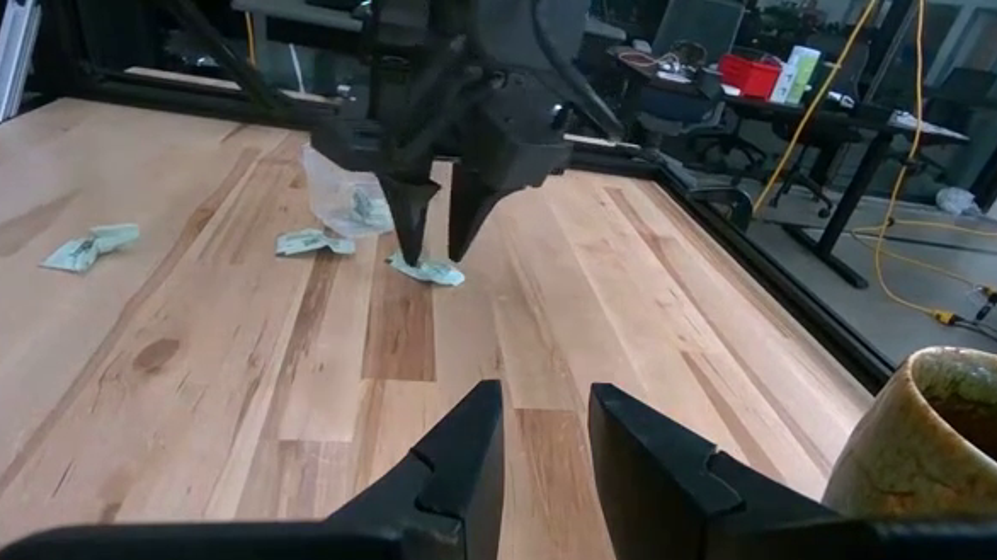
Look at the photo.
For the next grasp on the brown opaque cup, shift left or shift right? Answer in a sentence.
For alignment with the brown opaque cup, the direction of travel is right.
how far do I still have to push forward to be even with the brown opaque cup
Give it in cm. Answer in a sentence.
In the pointing direction, the distance still to close between the jaws and the brown opaque cup is 5.5 cm.
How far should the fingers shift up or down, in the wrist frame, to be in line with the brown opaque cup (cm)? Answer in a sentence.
The up/down move of the end effector in its own frame that lines it up with the brown opaque cup is 5.1 cm down.
